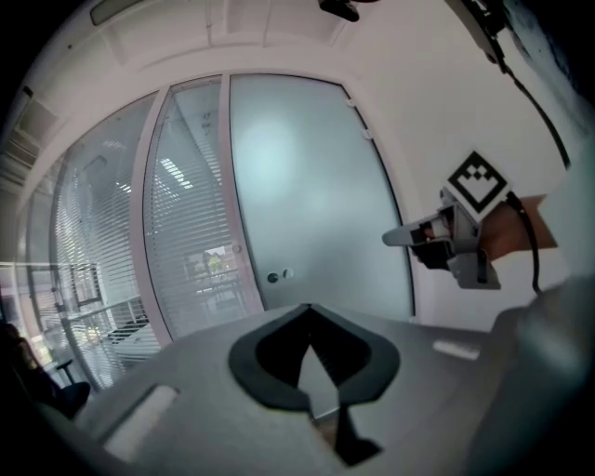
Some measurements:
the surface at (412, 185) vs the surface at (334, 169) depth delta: 0.144 metres.
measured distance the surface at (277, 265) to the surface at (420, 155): 1.092 metres.
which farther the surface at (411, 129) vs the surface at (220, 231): The surface at (411, 129).
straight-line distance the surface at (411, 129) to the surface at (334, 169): 0.694 metres.
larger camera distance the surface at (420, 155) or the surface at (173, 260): The surface at (420, 155).
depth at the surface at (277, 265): 0.531 metres.
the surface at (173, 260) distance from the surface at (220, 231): 0.215 metres.
